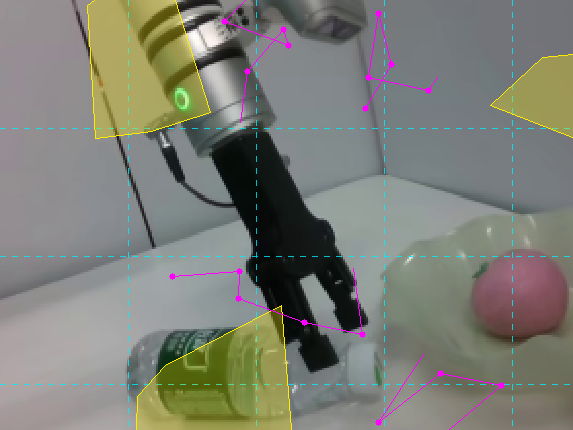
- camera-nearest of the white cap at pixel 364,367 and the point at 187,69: point at 187,69
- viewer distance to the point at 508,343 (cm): 43
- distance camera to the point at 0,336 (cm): 66
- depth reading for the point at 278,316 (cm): 36
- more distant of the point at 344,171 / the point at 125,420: point at 344,171
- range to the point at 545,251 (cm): 50
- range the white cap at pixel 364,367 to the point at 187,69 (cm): 22
